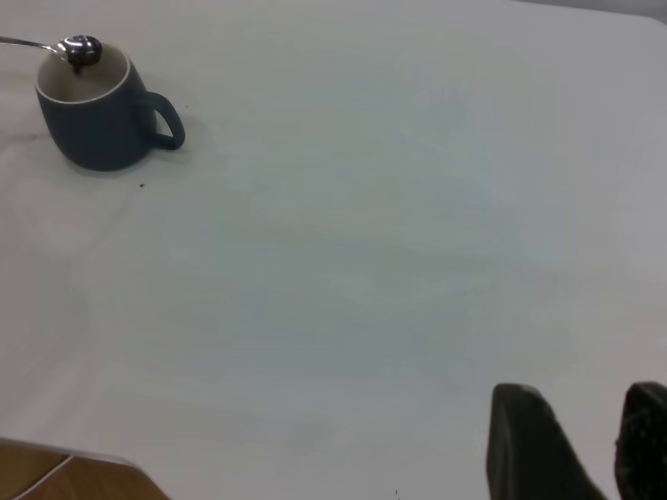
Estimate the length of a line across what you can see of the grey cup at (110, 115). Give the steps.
Physical size: about 8.9 cm
Opposite edges: (93, 65), (128, 165)
Apparent size = sqrt((128 - 93)^2 + (165 - 65)^2) = 106 px
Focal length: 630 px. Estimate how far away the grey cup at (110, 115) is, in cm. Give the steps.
Depth = focal length * physical size / apparent size = 630 * 8.9 / 106 = 52.9 cm
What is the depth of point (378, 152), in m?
0.593
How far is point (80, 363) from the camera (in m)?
0.487
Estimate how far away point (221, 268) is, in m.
0.530
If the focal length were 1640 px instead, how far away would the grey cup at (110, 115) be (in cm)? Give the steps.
Depth = focal length * physical size / apparent size = 1640 * 8.9 / 106 = 137.7 cm
